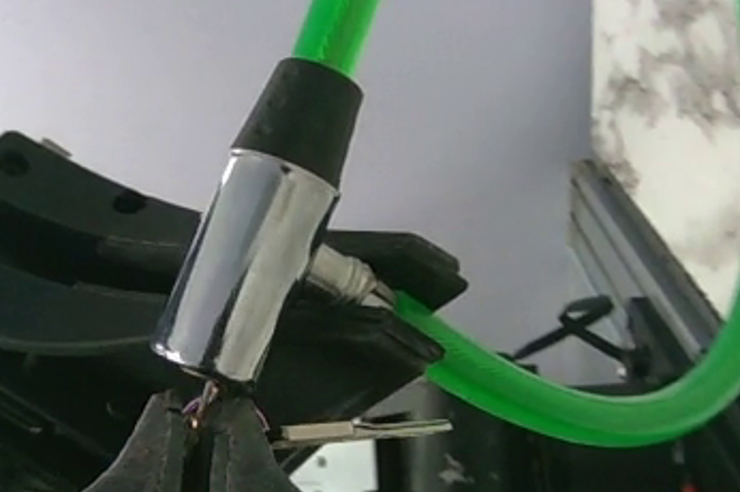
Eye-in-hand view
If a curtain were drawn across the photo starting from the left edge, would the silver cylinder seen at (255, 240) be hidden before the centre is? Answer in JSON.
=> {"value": "yes"}
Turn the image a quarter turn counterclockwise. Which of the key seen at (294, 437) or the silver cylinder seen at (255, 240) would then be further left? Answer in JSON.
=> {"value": "the silver cylinder"}
